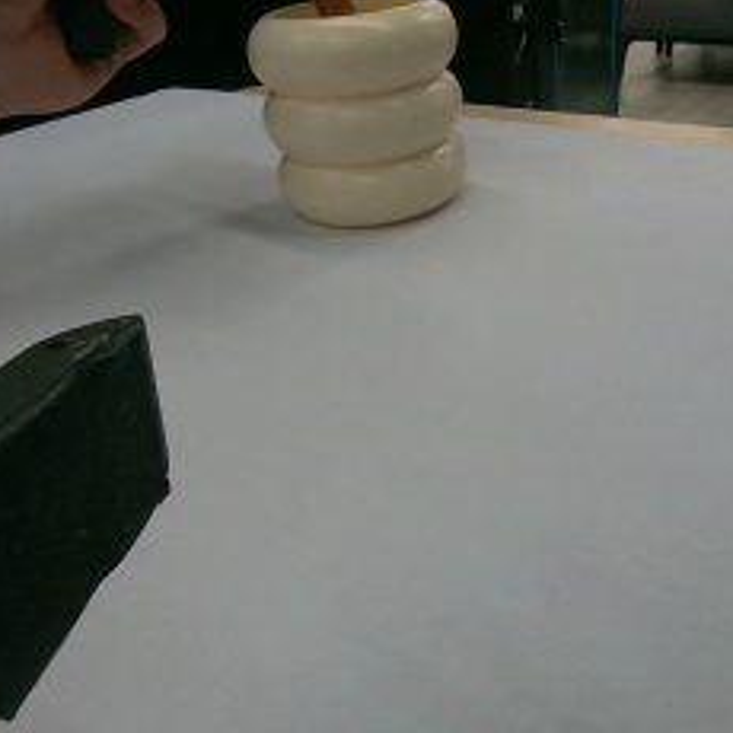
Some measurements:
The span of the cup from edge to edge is 9.4 cm.
